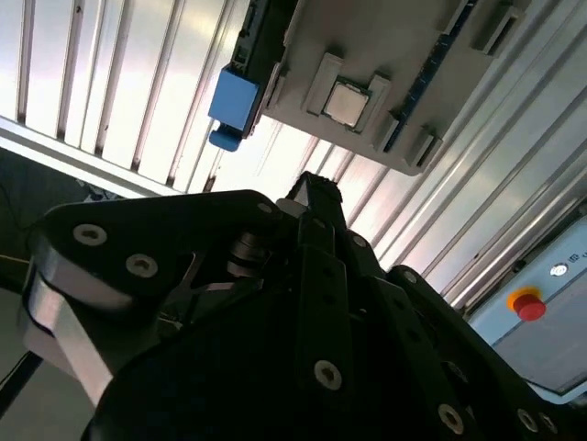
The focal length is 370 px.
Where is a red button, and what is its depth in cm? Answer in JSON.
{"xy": [530, 308], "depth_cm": 38.9}
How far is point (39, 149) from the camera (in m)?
0.386
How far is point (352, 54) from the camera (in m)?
0.315
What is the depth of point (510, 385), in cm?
8.6
